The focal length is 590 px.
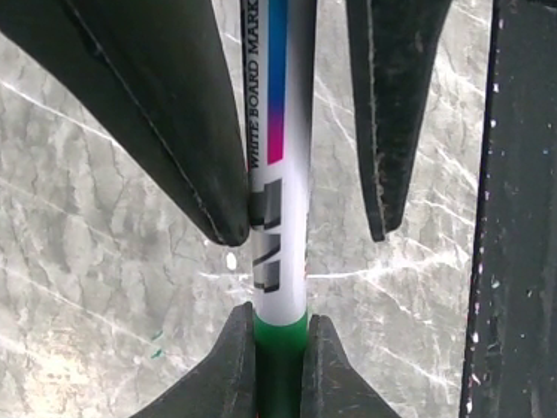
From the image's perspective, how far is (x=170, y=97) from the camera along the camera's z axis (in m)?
0.07

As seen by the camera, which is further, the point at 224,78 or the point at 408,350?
the point at 408,350

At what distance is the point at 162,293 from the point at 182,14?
0.22 metres

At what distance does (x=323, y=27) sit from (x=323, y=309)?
0.486 feet

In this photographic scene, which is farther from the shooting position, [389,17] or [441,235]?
[441,235]

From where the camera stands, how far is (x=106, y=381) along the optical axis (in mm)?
275

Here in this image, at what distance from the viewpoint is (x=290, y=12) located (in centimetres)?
7.7

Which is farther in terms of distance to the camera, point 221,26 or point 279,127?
point 221,26

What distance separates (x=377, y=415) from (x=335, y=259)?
0.22m

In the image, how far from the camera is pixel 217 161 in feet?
0.28

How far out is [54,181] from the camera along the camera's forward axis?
0.28 m

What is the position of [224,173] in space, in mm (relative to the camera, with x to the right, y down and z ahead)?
(-8, -5, 88)

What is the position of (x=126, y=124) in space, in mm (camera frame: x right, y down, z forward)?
(-18, -10, 72)

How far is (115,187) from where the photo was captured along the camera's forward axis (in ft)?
0.94

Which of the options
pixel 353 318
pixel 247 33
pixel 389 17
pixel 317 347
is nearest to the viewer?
pixel 389 17

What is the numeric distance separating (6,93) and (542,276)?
0.29 m

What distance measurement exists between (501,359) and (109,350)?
0.21m

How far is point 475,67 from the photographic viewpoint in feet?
1.09

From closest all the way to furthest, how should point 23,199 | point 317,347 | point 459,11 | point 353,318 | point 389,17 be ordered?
point 389,17, point 317,347, point 23,199, point 353,318, point 459,11

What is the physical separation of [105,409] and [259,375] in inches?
7.75

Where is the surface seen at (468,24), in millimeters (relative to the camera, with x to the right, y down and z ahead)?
(108, -104, 333)

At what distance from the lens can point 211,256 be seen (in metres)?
0.29

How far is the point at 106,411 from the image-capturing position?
0.27 m
